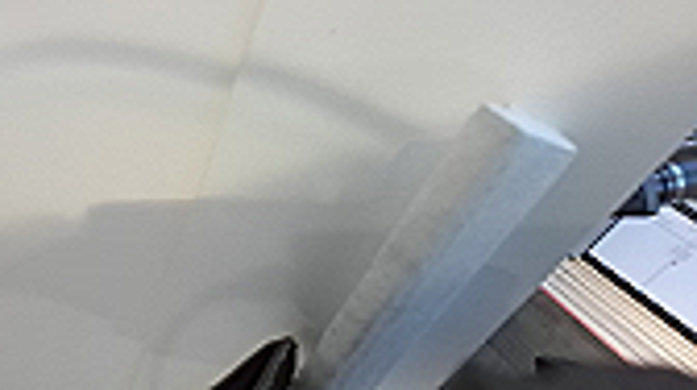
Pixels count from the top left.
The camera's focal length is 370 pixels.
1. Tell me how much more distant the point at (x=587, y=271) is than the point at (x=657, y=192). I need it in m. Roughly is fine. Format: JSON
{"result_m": 2.6}
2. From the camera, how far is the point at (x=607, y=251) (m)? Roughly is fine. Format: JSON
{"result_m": 3.1}
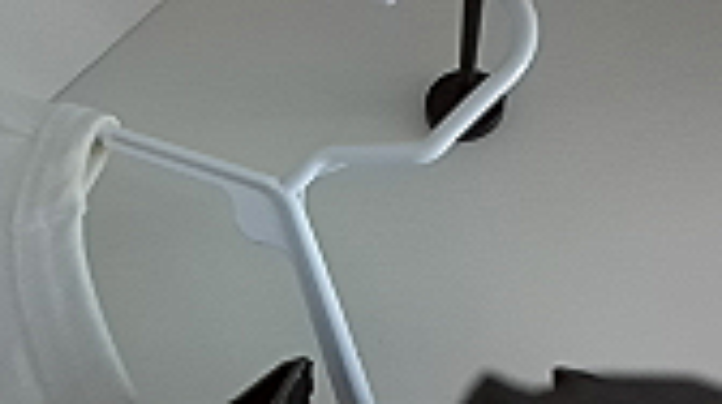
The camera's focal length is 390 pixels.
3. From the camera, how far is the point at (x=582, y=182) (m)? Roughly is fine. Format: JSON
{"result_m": 0.2}
